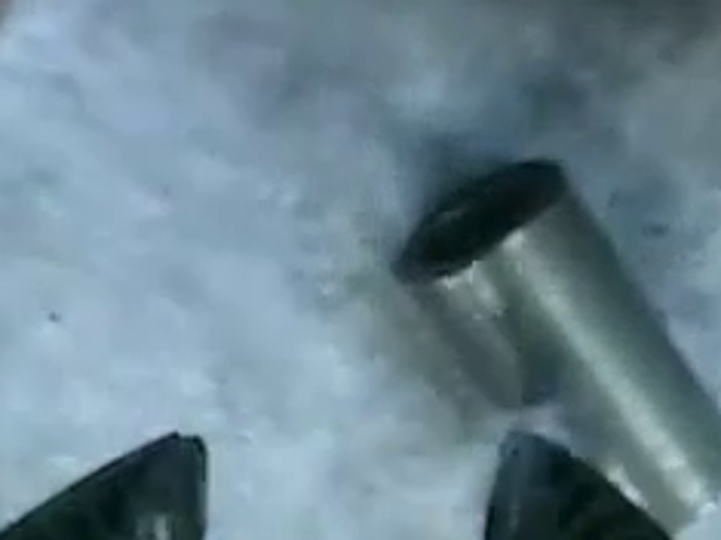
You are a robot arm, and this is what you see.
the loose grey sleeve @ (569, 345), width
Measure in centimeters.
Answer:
1.7 centimeters.
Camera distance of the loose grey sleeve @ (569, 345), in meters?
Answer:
0.123 meters.
